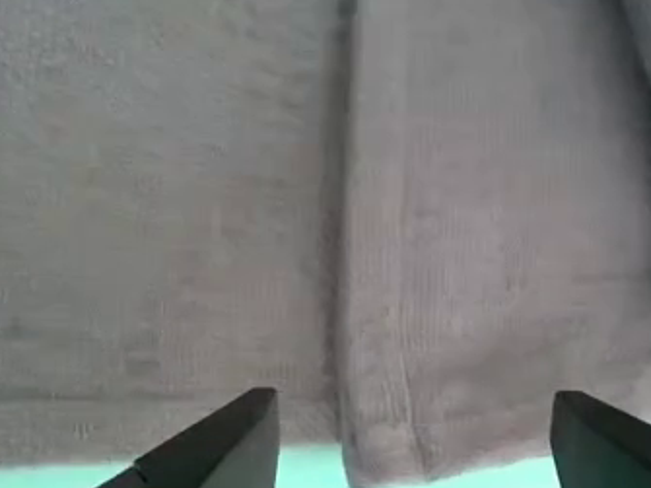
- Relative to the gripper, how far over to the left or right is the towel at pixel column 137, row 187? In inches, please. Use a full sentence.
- With respect to the gripper tips, the lateral displacement of the towel at pixel column 137, row 187 is 2.4 in left.
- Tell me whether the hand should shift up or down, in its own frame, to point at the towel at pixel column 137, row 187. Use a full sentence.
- For pointing at the towel at pixel column 137, row 187, the required vertical shift in the gripper frame is up.
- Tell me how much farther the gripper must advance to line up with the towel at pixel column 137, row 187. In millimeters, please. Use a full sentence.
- Projected onto the approach axis, the distance from the fingertips to the towel at pixel column 137, row 187 comes to 51 mm.
